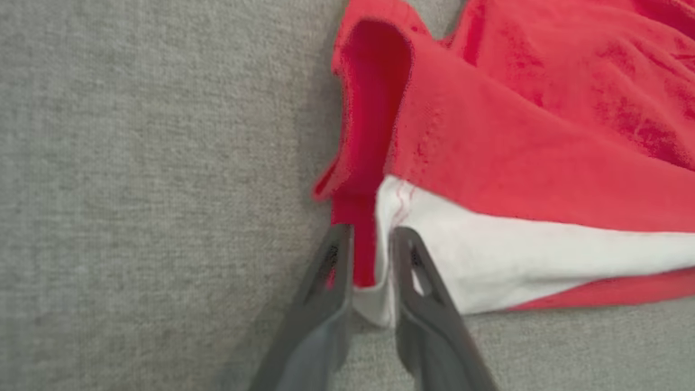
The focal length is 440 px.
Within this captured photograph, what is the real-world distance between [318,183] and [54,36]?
2.55 inches

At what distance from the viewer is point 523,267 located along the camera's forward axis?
0.432 feet

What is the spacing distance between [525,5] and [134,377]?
0.584 feet

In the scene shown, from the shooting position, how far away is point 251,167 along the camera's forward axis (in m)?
0.105

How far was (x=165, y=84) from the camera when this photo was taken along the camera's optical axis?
0.330 feet

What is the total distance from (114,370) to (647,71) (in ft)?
0.797

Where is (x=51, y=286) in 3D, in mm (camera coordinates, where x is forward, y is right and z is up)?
(79, -54, -17)

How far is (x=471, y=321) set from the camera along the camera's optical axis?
131mm

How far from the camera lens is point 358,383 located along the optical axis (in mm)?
105

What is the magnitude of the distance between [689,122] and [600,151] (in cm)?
10.4

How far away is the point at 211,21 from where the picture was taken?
0.365ft

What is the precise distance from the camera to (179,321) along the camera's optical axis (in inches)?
3.49

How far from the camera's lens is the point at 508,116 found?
139mm

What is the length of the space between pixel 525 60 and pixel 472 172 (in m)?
0.058

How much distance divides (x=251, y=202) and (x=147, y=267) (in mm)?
26

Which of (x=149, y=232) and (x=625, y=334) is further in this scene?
(x=625, y=334)

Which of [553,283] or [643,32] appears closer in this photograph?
[553,283]

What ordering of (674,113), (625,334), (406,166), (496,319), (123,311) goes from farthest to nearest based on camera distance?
(674,113) > (625,334) > (496,319) > (406,166) > (123,311)

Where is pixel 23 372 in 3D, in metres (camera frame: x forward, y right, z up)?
(0.074, -0.056, -0.031)

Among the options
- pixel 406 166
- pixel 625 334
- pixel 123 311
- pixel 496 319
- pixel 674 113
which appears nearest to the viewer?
pixel 123 311

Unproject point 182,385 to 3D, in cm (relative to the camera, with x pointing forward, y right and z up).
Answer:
(8.6, -3.3, -3.8)

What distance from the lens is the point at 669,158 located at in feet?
0.660

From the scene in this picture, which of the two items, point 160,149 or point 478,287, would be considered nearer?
point 160,149
